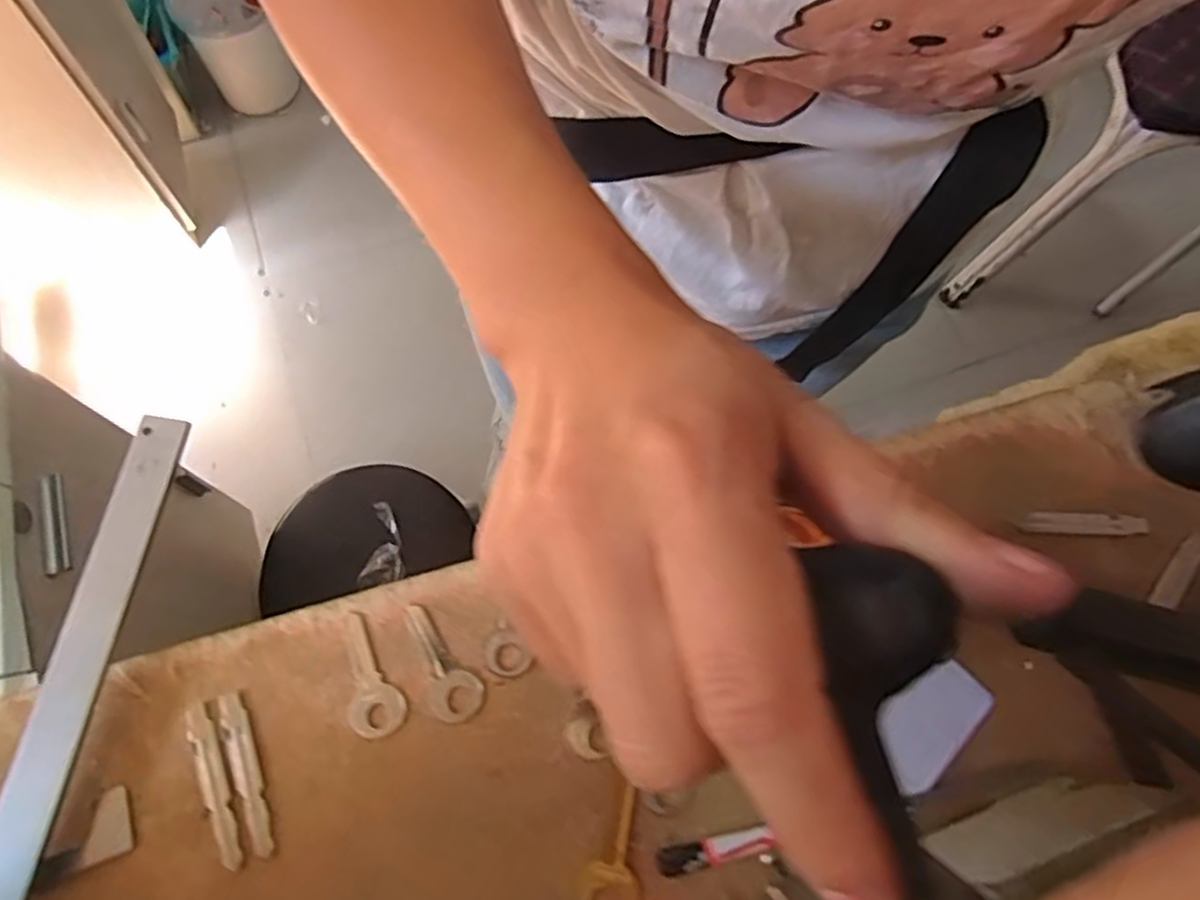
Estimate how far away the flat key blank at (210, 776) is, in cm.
23.2
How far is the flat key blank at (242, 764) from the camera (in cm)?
23.5
